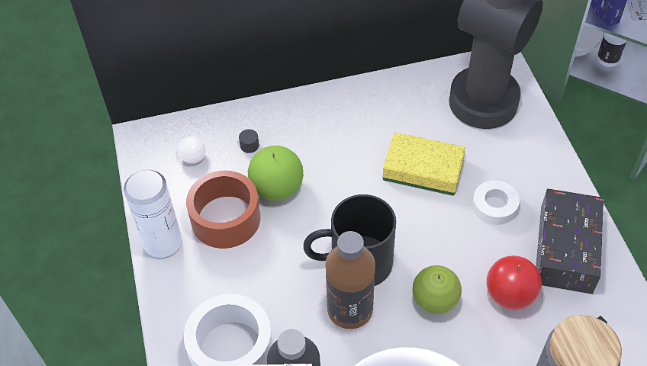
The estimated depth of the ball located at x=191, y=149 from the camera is one hundred twenty-three centimetres.
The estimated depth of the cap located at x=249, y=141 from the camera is one hundred twenty-five centimetres.
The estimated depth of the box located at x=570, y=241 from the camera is one hundred eleven centimetres.
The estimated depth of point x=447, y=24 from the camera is one hundred forty-three centimetres.
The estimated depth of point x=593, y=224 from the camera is one hundred thirteen centimetres.
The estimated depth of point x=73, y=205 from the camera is two hundred thirty-two centimetres.
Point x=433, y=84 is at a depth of one hundred thirty-four centimetres.
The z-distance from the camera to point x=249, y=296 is one hundred thirteen centimetres.
